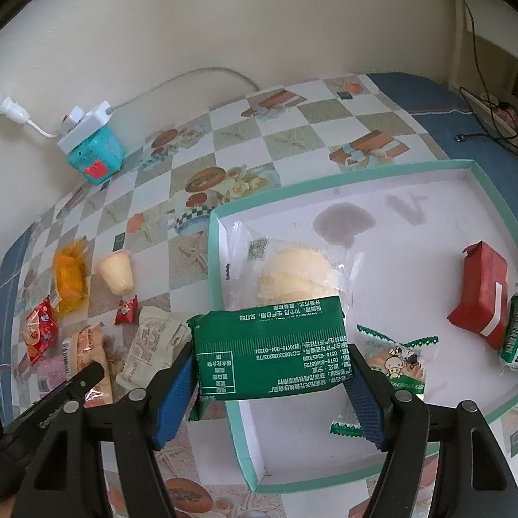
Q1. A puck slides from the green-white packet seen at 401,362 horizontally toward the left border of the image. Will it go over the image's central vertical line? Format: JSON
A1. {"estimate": "yes"}

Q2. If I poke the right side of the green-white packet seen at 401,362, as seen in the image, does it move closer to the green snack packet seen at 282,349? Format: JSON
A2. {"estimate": "yes"}

